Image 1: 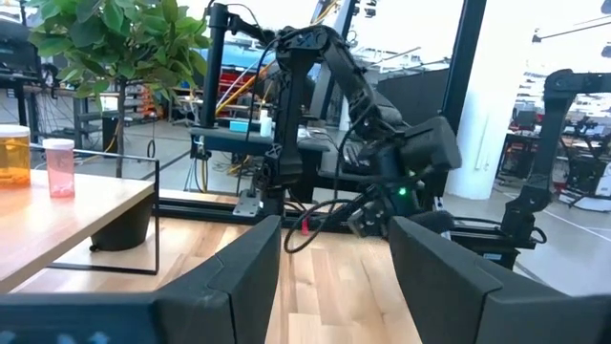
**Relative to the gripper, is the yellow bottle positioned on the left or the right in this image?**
Left.

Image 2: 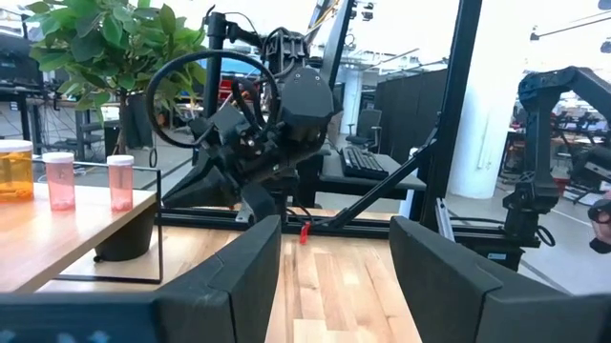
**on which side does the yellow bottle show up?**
Left.

